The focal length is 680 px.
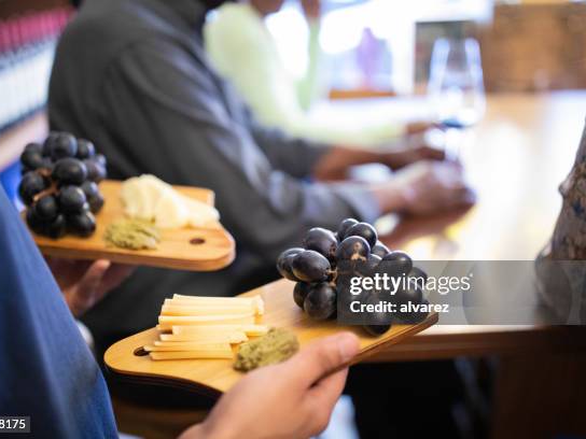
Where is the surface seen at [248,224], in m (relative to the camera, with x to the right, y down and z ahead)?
(-0.08, 0.01, 1.17)

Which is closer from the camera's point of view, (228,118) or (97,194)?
(97,194)

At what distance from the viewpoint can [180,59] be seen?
1174mm

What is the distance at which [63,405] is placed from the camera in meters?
0.52

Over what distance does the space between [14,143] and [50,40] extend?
23.0 inches

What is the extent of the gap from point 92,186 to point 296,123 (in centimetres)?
115

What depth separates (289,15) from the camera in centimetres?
296

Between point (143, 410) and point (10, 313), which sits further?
point (143, 410)

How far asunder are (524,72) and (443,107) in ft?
2.56

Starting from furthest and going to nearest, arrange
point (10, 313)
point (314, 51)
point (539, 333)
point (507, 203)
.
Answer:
point (314, 51) > point (507, 203) > point (539, 333) > point (10, 313)

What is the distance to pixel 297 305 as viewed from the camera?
24.3 inches

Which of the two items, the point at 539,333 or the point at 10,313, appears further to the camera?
the point at 539,333

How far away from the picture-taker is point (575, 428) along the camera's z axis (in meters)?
1.07

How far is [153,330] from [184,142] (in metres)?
0.58

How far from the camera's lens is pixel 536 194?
136 cm

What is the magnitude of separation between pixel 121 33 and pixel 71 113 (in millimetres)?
156

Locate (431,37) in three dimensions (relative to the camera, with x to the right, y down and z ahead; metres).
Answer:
(0.50, -0.66, 2.48)

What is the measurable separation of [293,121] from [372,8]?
149 cm

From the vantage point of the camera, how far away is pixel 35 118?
223 cm

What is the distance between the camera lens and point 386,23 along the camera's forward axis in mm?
3145

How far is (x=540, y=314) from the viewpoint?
74 cm

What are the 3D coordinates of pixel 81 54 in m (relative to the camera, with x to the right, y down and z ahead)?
(-0.35, -0.27, 1.12)

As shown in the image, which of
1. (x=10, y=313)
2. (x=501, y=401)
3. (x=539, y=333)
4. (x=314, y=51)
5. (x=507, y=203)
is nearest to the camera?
(x=10, y=313)
